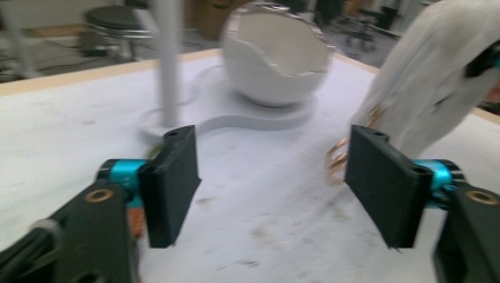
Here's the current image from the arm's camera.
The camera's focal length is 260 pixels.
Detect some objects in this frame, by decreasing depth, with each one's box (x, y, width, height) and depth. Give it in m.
black office chair: [346, 8, 37, 44], 3.541 m
black stool: [85, 6, 67, 54], 0.935 m
white bowl: [223, 2, 111, 104], 0.353 m
white stand: [139, 0, 176, 143], 0.303 m

